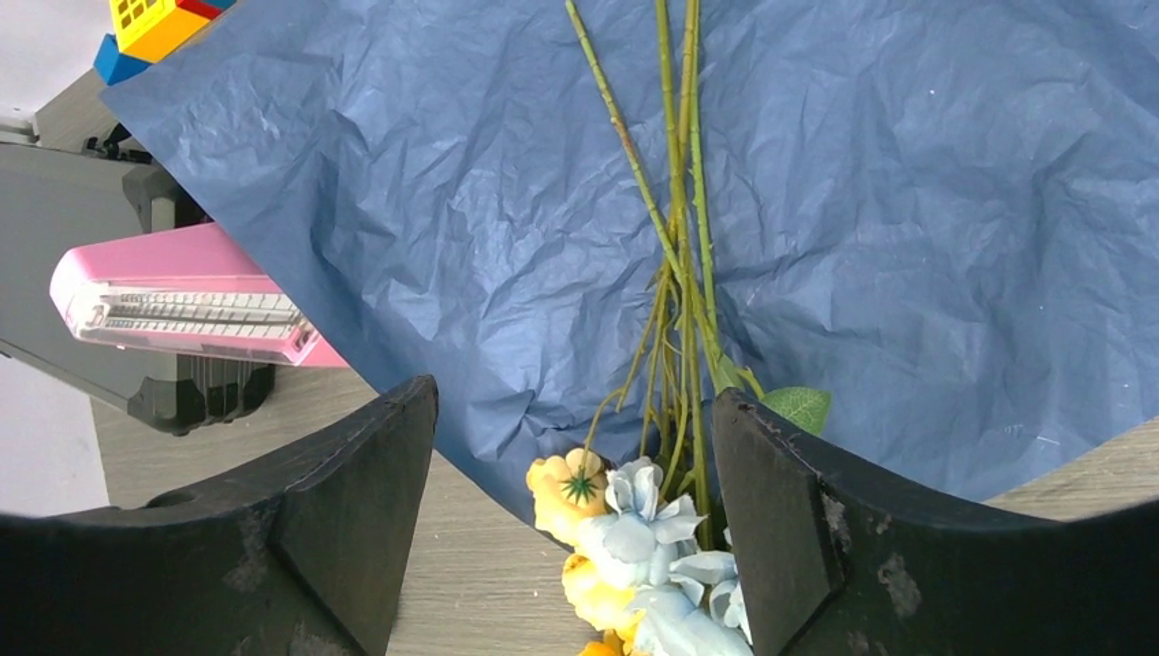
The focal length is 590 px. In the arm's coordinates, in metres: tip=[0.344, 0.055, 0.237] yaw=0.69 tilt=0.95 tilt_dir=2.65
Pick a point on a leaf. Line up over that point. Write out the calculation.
Leaf: at (802, 403)
Going straight down, the gripper lands at: (753, 348)
Error right in the image ≈ 0.035 m
Error up in the image ≈ -0.022 m
Image right, in the arm's axes = (cos(yaw), sin(yaw)) = (cos(0.69), sin(0.69)) = (0.771, 0.637)
Image up, in the arm's axes = (-sin(yaw), cos(yaw)) = (-0.637, 0.771)
Move = error right × image right + error up × image up = 0.035 × (0.771, 0.637) + (-0.022) × (-0.637, 0.771) = (0.041, 0.005) m
Target = tip + move = (0.344, 0.055) + (0.041, 0.005) = (0.385, 0.060) m
Distance to move = √(0.041² + 0.005²) = 0.041 m
Lined up before the move (within 0.02 m)? 0.041 ≥ 0.02, so no
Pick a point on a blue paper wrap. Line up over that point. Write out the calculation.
Blue paper wrap: at (380, 130)
Going straight down, the gripper lands at: (753, 348)
Error right in the image ≈ -0.245 m
Error up in the image ≈ 0.145 m
Image right, in the arm's axes = (cos(yaw), sin(yaw)) = (cos(0.69), sin(0.69)) = (0.771, 0.637)
Image up, in the arm's axes = (-sin(yaw), cos(yaw)) = (-0.637, 0.771)
Move = error right × image right + error up × image up = -0.245 × (0.771, 0.637) + 0.145 × (-0.637, 0.771) = (-0.281, -0.044) m
Target = tip + move = (0.344, 0.055) + (-0.281, -0.044) = (0.063, 0.011) m
Distance to move = √((-0.281)² + (-0.044)²) = 0.284 m
Lined up before the move (within 0.02 m)? 0.284 ≥ 0.02, so no
